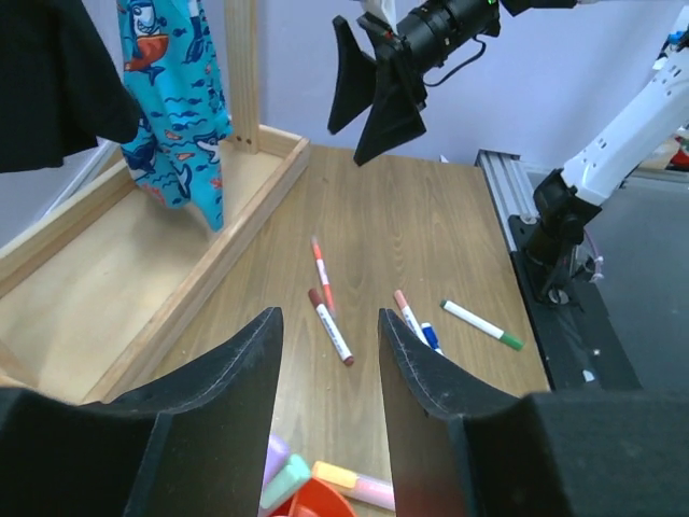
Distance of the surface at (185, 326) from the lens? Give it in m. 0.529 metres from the camera.
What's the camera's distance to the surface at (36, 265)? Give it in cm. That's 54.8 centimetres.
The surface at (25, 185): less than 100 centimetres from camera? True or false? True
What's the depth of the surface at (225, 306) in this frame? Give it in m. Looks like 0.560 metres.
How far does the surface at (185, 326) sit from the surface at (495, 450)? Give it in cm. Estimated: 53.6 centimetres.
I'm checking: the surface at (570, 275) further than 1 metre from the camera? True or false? False
